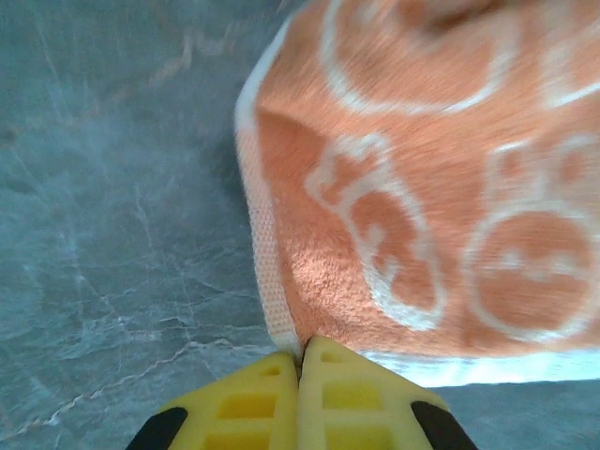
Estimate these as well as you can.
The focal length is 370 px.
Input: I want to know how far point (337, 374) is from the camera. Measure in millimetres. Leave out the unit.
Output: 75
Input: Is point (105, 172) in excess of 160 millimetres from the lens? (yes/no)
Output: no
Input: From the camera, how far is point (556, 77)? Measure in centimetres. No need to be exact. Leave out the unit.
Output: 12
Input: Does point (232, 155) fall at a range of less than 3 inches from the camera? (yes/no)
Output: no
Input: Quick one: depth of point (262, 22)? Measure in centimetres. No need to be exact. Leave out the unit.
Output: 10
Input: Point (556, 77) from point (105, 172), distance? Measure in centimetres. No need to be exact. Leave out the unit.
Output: 14
